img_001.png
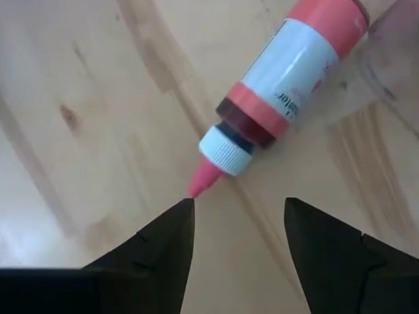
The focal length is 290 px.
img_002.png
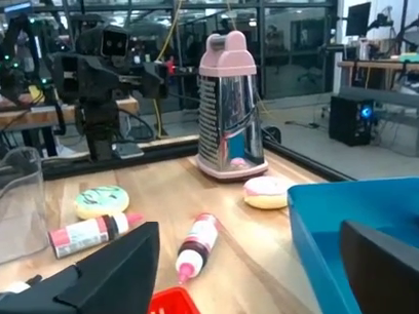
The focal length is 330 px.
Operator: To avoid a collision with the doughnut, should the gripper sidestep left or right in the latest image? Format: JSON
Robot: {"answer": "right"}
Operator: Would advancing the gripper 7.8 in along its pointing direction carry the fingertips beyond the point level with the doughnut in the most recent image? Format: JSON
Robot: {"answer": false}
